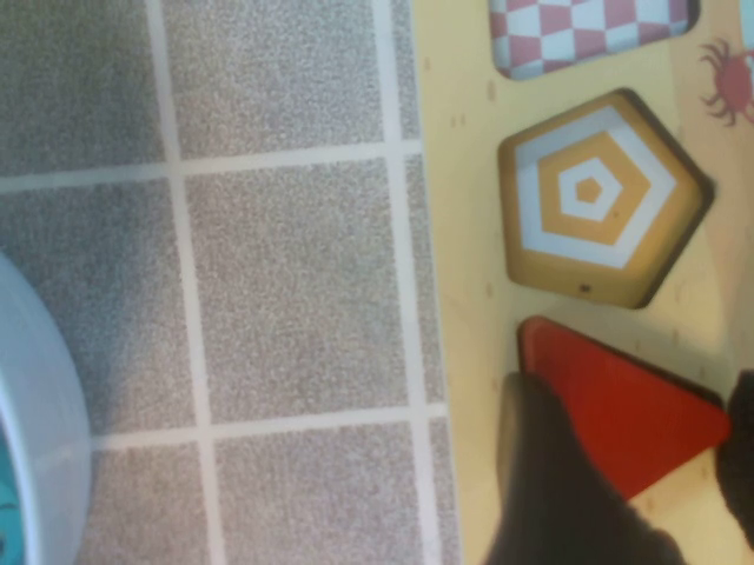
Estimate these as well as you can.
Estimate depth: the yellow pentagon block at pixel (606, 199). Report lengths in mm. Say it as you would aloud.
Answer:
One hundred twenty-eight millimetres
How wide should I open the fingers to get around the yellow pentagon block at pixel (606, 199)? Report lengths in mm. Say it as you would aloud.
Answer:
Thirty-seven millimetres
